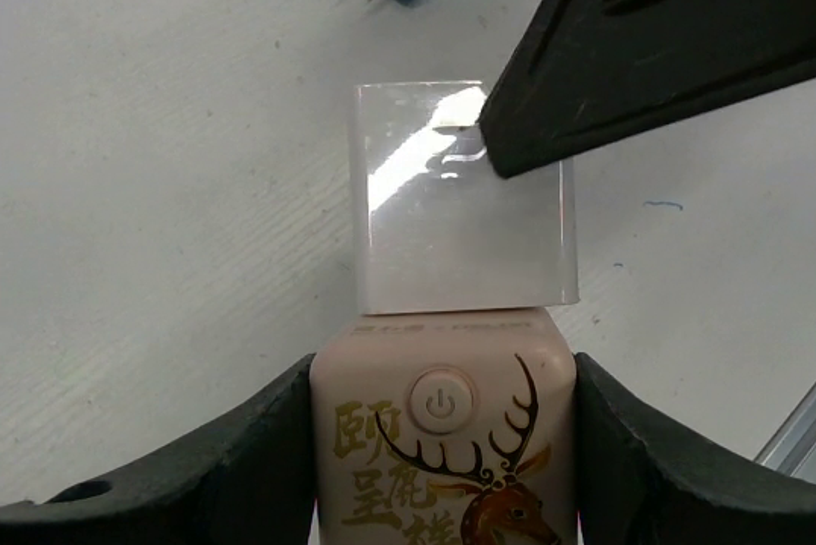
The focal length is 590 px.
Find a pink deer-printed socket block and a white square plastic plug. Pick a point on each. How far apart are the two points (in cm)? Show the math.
Pink deer-printed socket block: pixel (442, 501), depth ≈ 12.0 cm
White square plastic plug: pixel (464, 205), depth ≈ 13.9 cm
Offset across the image ≈ 6.2 cm
Depth offset = 13.9 − 12.0 = 1.9 cm
Straight-line distance = √(offset across the image² + depth offset²) = √(6.2² + 1.9²) = 6.5 cm
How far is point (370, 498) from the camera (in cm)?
11.9
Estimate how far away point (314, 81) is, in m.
0.268
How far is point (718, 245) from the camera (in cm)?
32.3
